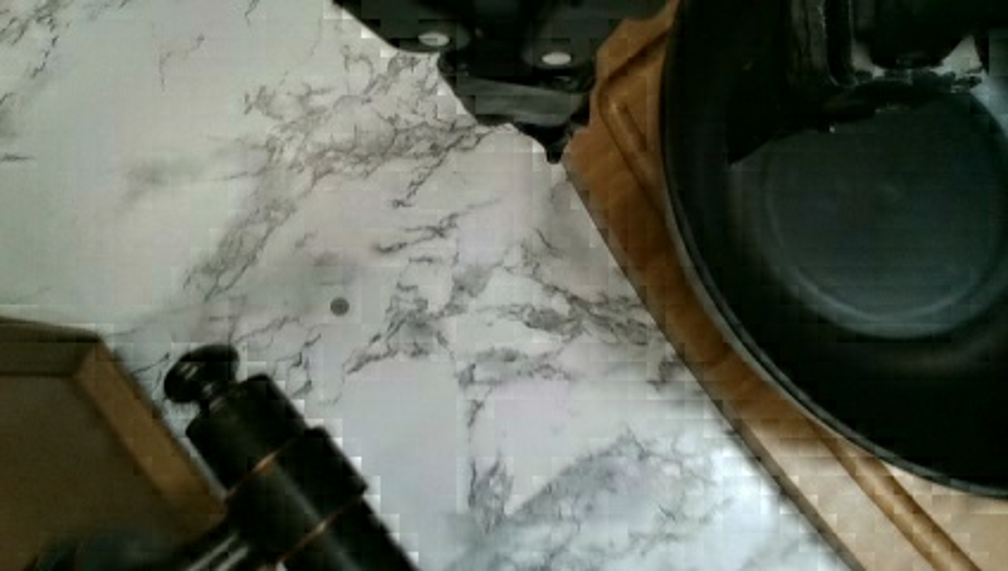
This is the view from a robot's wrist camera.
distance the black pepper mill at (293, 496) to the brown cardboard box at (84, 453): 3.5 in
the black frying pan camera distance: 9.0 in
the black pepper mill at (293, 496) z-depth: 6.1 in
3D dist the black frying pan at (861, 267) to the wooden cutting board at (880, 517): 3.0 in
